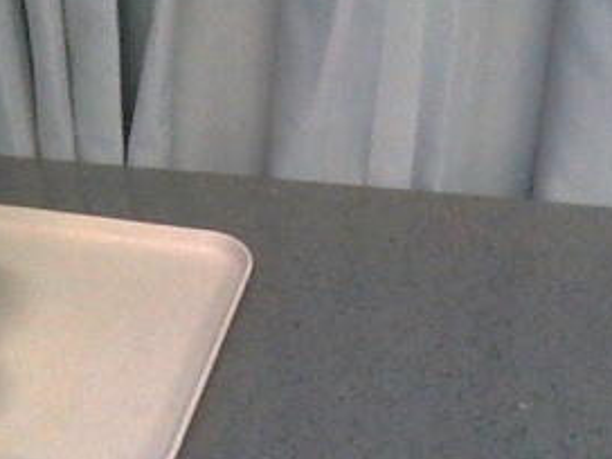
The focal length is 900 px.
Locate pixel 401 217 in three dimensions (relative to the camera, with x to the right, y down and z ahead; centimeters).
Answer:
(6.5, -0.8, 62.8)

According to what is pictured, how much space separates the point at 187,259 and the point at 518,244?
0.217m

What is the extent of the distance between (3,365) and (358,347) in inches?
7.63

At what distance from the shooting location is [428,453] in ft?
1.410

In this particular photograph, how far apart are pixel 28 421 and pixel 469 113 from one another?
0.367 meters

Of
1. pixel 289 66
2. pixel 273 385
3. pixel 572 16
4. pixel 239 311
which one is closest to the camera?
pixel 273 385

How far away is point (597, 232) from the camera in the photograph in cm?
61.5

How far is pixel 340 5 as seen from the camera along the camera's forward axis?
57.4 cm

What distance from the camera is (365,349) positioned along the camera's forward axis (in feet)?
1.631

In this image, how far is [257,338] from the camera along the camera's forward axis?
50.2 centimetres

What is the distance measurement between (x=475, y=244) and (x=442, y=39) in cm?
13.6

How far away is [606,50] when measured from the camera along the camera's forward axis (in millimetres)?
576

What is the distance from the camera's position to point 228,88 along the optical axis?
2.144ft

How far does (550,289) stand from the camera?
1.819 ft

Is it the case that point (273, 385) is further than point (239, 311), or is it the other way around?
point (239, 311)

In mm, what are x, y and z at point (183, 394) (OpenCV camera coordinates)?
(-64, 86, 458)

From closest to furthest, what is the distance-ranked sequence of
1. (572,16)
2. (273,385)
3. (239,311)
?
(273,385)
(239,311)
(572,16)

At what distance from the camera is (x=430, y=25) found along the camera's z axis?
23.42 inches

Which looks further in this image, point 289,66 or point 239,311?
point 289,66

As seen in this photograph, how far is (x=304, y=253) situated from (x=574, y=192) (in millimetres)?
200

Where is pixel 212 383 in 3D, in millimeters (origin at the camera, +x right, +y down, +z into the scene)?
(-49, 81, 468)

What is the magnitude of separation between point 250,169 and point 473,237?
0.179 m
